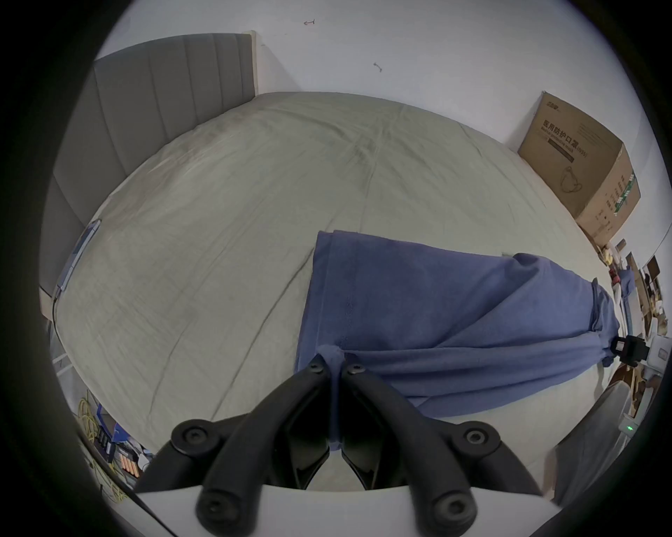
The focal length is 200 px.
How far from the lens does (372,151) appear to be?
0.29 metres

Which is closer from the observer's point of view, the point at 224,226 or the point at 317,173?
the point at 224,226

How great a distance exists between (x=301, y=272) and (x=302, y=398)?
100mm

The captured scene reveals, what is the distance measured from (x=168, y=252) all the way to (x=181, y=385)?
131 millimetres

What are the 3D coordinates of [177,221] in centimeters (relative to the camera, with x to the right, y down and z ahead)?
(-18.3, -5.5, 17.7)

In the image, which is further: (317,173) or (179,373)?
(317,173)

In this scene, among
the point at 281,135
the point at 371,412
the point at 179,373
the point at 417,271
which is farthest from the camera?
the point at 281,135

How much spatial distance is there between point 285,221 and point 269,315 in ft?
0.31

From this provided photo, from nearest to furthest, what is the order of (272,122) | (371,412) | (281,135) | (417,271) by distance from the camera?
(371,412) → (417,271) → (281,135) → (272,122)

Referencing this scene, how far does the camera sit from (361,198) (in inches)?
8.36

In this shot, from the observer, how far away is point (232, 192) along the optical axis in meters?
0.21

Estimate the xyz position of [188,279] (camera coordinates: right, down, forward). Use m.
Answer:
(-0.128, 0.009, 0.141)

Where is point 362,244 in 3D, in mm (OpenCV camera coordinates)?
(22, -22, 170)

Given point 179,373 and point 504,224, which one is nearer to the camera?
point 179,373

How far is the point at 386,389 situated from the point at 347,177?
0.23 meters

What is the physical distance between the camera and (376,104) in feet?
1.86

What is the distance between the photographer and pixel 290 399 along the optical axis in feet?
0.21

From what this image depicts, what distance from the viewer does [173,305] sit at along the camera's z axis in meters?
0.13

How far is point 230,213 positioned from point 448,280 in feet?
0.74

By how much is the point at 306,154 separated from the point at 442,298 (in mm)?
262

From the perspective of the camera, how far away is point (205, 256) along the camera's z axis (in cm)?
15.5

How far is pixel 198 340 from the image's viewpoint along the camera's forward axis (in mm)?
115

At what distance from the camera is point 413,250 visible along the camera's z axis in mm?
174
